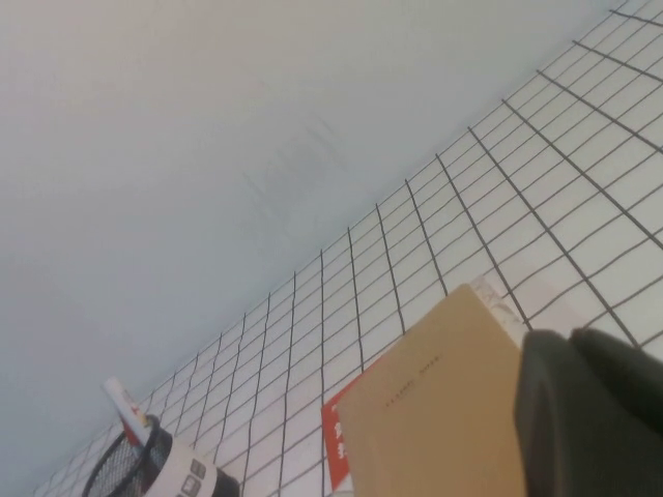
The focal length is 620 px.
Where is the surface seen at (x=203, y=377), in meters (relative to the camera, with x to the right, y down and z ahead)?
(-0.157, 0.160, 0.823)

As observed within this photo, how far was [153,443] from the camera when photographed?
514 mm

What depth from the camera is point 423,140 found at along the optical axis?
760 millimetres

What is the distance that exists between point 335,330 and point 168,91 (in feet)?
1.088

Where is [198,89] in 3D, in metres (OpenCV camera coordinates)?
(-0.141, -0.189, 0.713)

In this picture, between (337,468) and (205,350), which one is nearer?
(337,468)

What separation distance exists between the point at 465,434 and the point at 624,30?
0.480 metres

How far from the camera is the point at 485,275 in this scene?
50.8cm

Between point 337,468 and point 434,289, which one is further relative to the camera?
point 434,289

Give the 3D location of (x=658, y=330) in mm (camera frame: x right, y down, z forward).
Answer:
(185, 42, 349)

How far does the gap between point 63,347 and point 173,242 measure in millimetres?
242

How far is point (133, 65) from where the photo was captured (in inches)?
27.35

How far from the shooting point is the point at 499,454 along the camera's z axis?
0.331 metres

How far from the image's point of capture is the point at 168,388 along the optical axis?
89.5 cm

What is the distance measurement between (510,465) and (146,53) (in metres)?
0.570

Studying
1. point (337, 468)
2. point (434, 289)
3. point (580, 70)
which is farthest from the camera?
point (580, 70)

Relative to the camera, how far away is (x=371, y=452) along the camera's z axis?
1.362 feet

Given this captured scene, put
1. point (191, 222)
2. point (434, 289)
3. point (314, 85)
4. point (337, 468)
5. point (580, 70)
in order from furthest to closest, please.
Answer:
point (191, 222) → point (314, 85) → point (580, 70) → point (434, 289) → point (337, 468)

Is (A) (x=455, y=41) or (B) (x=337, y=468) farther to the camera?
(A) (x=455, y=41)

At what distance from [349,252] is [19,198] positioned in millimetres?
411

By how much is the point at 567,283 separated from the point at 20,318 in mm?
733

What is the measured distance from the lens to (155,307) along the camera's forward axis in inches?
34.51

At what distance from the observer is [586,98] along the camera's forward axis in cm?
59.1
